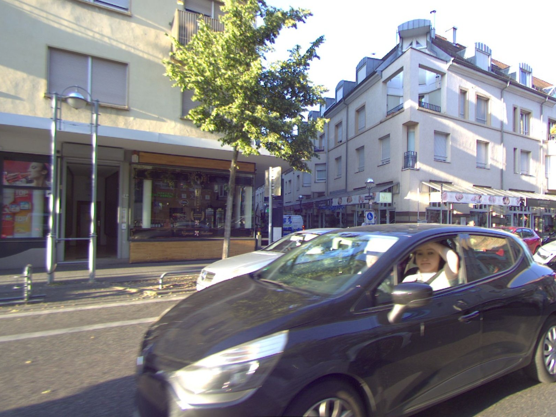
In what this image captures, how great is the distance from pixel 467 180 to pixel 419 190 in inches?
177

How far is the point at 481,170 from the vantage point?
69.3ft

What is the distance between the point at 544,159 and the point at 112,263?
29.5 metres

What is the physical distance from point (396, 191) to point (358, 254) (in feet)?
53.6

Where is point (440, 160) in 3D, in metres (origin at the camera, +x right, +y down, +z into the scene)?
(9.31, -2.67, 19.24)

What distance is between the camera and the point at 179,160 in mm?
12411

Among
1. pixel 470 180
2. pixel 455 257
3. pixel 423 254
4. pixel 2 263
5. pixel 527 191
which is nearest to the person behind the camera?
pixel 455 257

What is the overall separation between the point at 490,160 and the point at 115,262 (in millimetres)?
22139

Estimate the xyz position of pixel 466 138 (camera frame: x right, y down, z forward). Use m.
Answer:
(11.50, -4.13, 20.37)

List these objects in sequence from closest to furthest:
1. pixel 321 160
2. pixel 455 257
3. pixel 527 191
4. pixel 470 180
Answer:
pixel 455 257
pixel 470 180
pixel 527 191
pixel 321 160

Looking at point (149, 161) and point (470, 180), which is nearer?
point (149, 161)

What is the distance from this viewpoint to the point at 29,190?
10526mm

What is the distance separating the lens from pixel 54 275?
893cm

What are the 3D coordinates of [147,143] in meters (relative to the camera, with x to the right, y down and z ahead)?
(-4.11, -1.97, 11.02)

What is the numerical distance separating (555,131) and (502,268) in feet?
94.6

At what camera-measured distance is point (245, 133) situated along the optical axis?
9.10m

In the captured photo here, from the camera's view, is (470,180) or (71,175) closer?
(71,175)

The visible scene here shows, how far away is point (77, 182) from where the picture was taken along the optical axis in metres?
15.8

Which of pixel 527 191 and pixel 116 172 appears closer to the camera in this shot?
pixel 116 172

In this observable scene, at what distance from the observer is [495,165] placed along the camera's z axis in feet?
71.7

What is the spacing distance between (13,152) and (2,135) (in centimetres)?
52

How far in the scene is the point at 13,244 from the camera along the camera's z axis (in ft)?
33.5

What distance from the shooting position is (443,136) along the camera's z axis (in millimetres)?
19768
